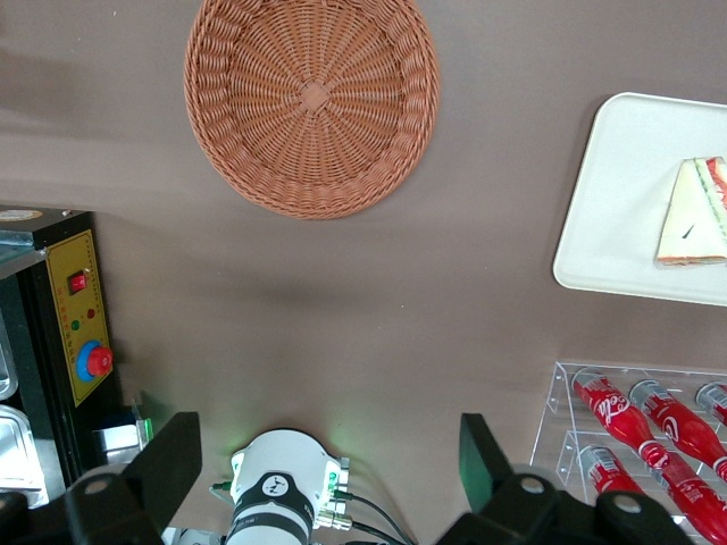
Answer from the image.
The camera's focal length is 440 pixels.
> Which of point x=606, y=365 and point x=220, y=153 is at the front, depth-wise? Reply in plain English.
That's point x=220, y=153.
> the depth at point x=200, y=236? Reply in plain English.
Looks like 62.6cm.
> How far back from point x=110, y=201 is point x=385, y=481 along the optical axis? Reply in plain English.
by 17.6cm
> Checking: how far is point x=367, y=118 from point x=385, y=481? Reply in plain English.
Estimated: 61.2cm.
